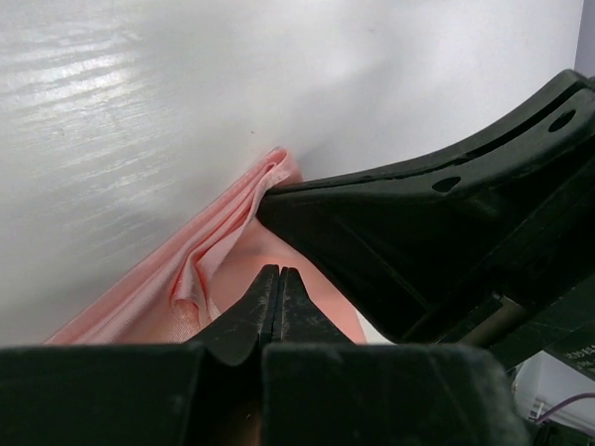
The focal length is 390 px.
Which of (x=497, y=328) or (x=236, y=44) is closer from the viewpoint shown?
(x=497, y=328)

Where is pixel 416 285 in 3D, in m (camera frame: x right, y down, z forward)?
(0.042, 0.022, 0.138)

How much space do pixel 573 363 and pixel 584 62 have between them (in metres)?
0.581

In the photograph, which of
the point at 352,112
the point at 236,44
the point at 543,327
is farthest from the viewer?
the point at 352,112

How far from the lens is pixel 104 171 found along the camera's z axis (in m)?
0.125

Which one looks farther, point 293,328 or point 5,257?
point 5,257

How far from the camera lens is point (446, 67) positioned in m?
0.274

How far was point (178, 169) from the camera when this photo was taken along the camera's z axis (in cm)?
14.4

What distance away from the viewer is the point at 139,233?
13.8cm

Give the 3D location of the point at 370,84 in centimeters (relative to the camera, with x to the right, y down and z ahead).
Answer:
(4.0, -7.6, 21.6)

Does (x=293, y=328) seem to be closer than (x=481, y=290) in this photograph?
Yes

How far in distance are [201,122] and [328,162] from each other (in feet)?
0.253

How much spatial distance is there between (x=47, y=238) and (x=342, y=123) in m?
0.145

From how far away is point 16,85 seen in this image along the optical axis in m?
0.105

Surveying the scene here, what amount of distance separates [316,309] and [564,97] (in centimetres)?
9.7

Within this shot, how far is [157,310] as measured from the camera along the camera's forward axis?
14.6 centimetres

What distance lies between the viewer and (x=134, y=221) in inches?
5.34

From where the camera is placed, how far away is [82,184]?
0.121 metres

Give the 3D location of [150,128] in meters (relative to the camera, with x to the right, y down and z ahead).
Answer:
(-0.051, -0.032, 0.133)

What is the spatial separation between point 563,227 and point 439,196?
0.033 meters

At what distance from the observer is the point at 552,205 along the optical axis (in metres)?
0.101

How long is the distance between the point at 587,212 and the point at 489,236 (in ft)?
0.083

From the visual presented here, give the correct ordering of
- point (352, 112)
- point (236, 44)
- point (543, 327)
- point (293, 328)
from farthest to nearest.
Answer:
1. point (352, 112)
2. point (236, 44)
3. point (543, 327)
4. point (293, 328)
